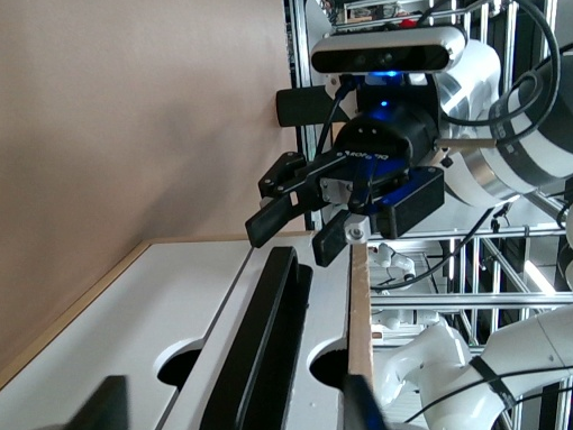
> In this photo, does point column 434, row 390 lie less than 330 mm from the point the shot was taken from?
no
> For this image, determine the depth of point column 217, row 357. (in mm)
234 mm
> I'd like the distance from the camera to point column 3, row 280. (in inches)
9.8 in
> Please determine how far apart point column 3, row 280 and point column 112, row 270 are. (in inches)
4.6 in
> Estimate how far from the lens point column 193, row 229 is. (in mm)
546 mm
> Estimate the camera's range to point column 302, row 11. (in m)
1.838 m
